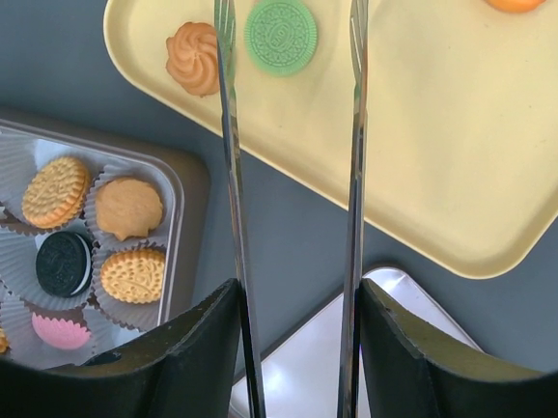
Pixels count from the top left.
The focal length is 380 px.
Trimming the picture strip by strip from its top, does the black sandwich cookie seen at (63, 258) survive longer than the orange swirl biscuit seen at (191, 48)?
yes
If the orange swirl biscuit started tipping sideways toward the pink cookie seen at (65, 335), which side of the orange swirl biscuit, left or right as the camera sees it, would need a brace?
left
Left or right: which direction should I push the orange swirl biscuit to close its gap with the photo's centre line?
right
